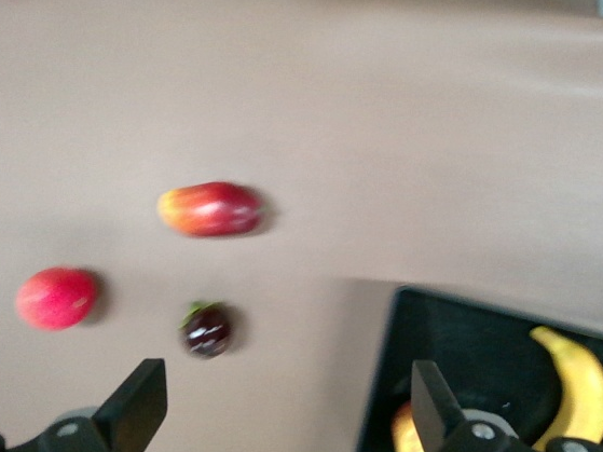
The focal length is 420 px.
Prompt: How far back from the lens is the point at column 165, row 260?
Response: Approx. 53.7 cm.

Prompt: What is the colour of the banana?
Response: Yellow

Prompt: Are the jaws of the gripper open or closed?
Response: Open

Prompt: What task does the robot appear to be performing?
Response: Placing fruit into a container

